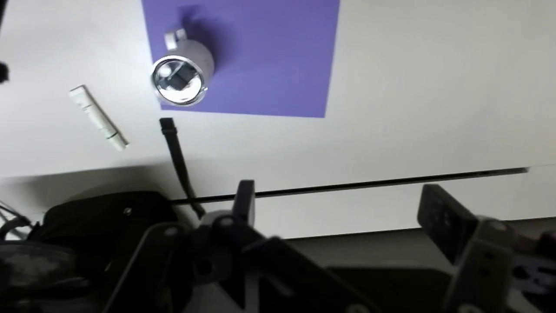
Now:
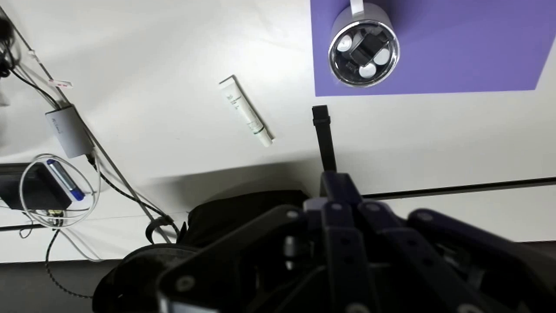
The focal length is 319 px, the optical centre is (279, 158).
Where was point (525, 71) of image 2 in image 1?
[315, 103]
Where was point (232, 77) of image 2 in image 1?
[82, 86]
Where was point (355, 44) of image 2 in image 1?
[173, 72]
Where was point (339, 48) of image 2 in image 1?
[159, 74]
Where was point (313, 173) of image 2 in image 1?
[168, 176]
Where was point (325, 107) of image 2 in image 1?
[171, 119]
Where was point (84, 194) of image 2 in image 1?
out of view
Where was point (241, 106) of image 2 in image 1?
[92, 113]
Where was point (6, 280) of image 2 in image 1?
out of view
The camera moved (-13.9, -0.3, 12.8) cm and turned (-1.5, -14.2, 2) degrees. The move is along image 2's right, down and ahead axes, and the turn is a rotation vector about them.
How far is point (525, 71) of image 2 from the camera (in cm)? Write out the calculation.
Same point in image 1: (315, 103)
Lens distortion: small
With the camera's turn undone = (315, 103) rotated by (1.5, 14.2, -2) degrees = (397, 88)
Disparity in x = 397 - 525 = -128 px
Pixels from centre = 397 - 279 = 118 px
Depth = (focal length · move right - pixels from centre · move ahead) / disparity = (319 · (-13.9) - 118 · 12.8) / (-128) = (-4434.1 - 1510.4) / (-128) = -5944.5 / (-128) = 46.4 cm
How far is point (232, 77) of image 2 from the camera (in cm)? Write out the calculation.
Same point in image 1: (82, 86)
Lens distortion: small
With the camera's turn undone = (82, 86) rotated by (1.5, 14.2, -2) degrees = (176, 90)
Disparity in x = 176 - 232 = -56 px
Pixels from centre = 176 - 279 = -103 px
Depth = (focal length · move right - pixels from centre · move ahead) / disparity = (319 · (-13.9) - (-103) · 12.8) / (-56) = (-4434.1 - (-1318.4)) / (-56) = -3115.7 / (-56) = 55.6 cm
